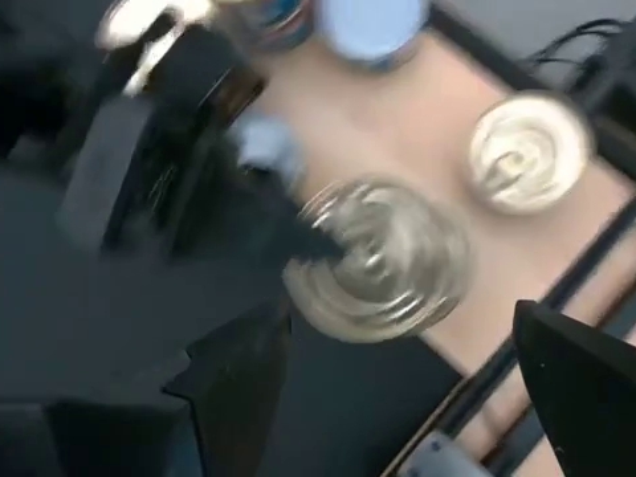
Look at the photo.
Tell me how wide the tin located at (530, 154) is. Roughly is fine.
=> 3 in
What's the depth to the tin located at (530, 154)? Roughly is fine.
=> 12 in
